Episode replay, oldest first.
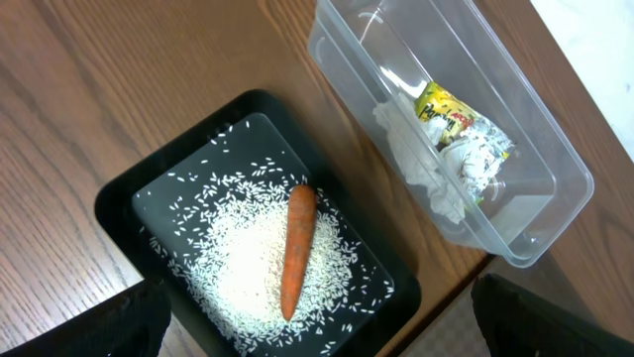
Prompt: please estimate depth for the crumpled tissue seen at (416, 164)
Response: About 31 centimeters

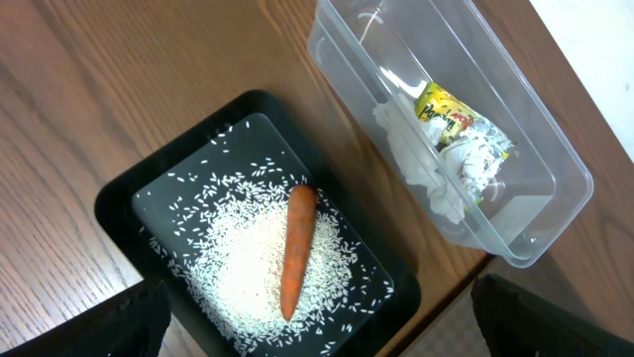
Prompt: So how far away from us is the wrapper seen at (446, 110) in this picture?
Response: About 35 centimeters

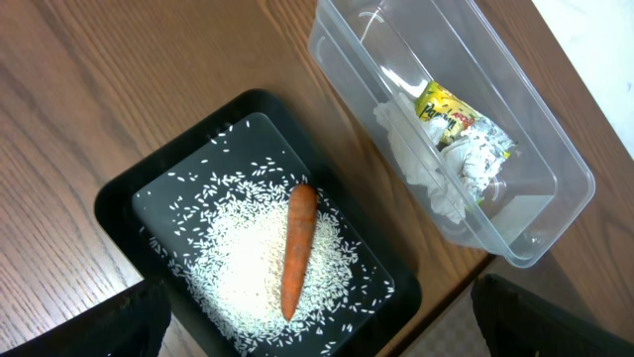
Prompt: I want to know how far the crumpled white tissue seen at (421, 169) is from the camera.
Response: About 31 centimeters

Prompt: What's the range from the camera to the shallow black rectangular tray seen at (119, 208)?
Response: About 29 centimeters

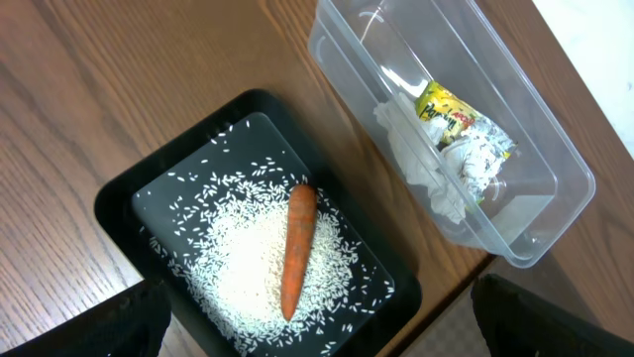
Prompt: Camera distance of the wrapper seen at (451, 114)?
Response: About 35 centimeters

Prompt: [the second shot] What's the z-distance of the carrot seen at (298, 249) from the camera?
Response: About 31 centimeters

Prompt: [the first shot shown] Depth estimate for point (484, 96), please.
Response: About 35 centimeters

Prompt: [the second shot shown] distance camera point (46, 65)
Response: About 30 centimeters

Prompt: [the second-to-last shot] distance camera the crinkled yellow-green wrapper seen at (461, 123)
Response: About 35 centimeters

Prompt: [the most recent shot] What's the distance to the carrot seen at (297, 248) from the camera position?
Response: About 31 centimeters

